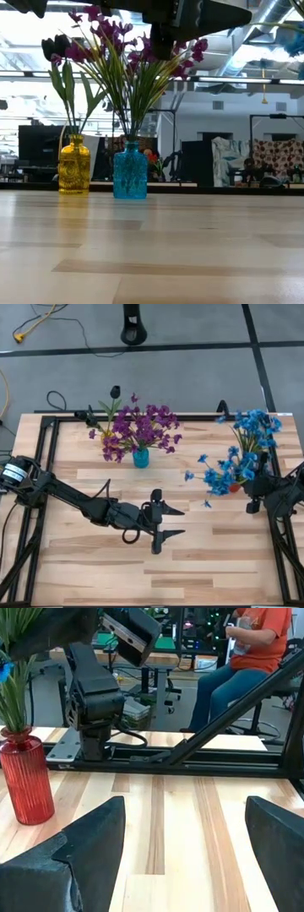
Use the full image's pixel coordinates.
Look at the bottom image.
Query: What direction, left or right, puts the gripper in line with the red vase near (27,777)?
Result: left
Query: Given the gripper's current pointing direction, how far ahead of the fingertips is the red vase near (27,777)?
Result: approx. 8.6 inches
